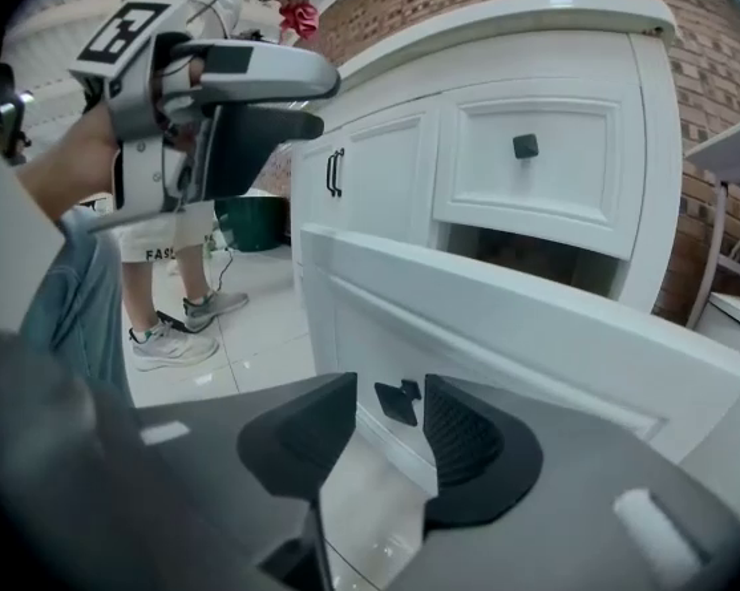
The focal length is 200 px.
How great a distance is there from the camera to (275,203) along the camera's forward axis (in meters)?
1.635

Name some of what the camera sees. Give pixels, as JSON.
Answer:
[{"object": "small black knob", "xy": [396, 401]}]

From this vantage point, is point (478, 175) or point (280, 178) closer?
point (478, 175)

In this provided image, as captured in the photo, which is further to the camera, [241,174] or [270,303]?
[270,303]

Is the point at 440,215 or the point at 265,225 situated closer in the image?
the point at 440,215

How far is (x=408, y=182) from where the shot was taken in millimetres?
322

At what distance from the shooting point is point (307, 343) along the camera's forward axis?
2.129ft

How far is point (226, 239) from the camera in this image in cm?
165.4

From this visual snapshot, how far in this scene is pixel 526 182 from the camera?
0.610ft

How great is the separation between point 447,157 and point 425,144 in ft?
0.165

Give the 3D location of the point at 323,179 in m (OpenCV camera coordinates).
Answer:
(-0.139, -0.329, 0.518)

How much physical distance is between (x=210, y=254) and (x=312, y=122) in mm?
1852

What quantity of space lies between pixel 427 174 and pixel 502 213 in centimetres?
14.3

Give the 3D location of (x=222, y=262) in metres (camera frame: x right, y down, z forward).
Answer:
(-1.134, -0.233, 1.357)

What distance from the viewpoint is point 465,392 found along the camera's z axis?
0.074m

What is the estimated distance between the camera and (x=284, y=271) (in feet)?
4.018

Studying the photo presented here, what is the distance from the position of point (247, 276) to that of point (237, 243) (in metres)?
0.748

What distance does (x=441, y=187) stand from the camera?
0.906ft
